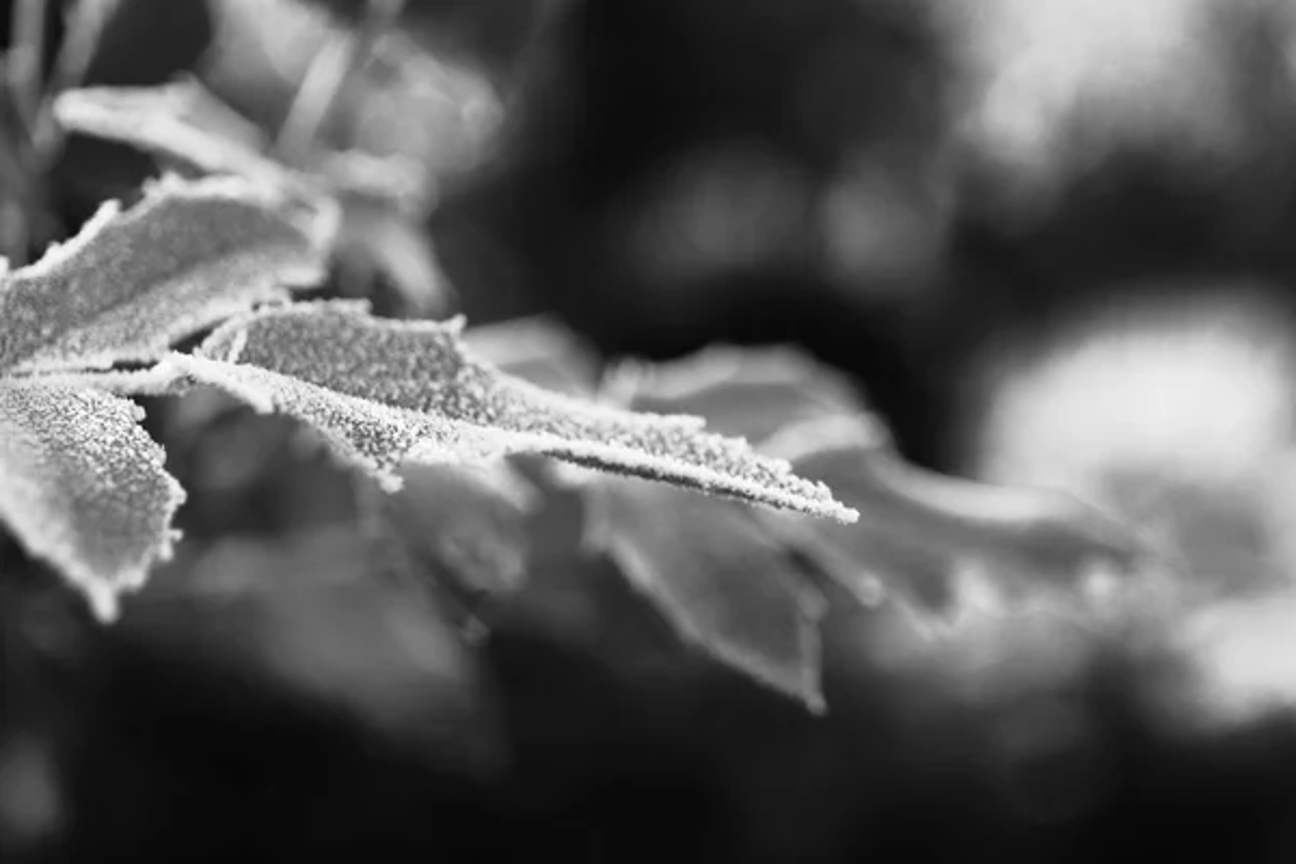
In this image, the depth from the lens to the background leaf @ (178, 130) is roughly 0.241m.
